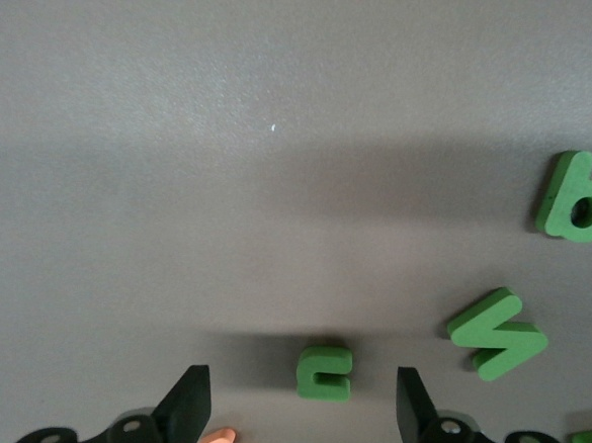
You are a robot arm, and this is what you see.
Which gripper side, left or right, should face away from the green zigzag letter seen at column 507, row 344 for a sideways push, as the camera sees it? left
If you pan a magnifier upward starting at the photo's bottom edge, which of the small chunky green toy letter seen at column 579, row 209 or the green zigzag letter seen at column 507, row 344 does it pass over first? the green zigzag letter
